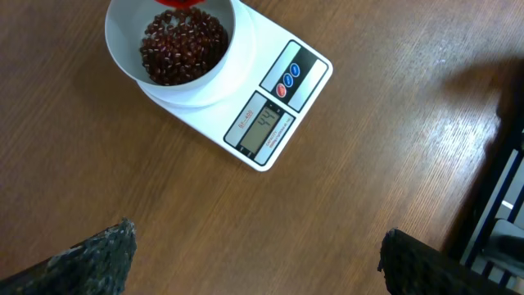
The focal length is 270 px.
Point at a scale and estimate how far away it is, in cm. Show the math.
Pixel: (246, 110)
Opposite edges: (199, 131), (272, 22)
Span in the image = √((272 − 199)² + (131 − 22)²) = 131 px
Actual span ≈ 15.2 cm
Distance = focal length × actual span ÷ span in the image = 270 × 15.2 ÷ 131 = 31.3 cm
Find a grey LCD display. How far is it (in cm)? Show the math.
Pixel: (268, 118)
Opposite edges: (247, 148), (272, 111)
Span in the image = √((272 − 247)² + (148 − 111)²) = 45 px
Actual span ≈ 5.1 cm
Distance = focal length × actual span ÷ span in the image = 270 × 5.1 ÷ 45 = 30.6 cm
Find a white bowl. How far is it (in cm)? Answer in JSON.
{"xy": [132, 13], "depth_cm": 26.5}
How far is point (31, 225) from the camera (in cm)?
30.6
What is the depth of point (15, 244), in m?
0.30
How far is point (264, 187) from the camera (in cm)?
31.1
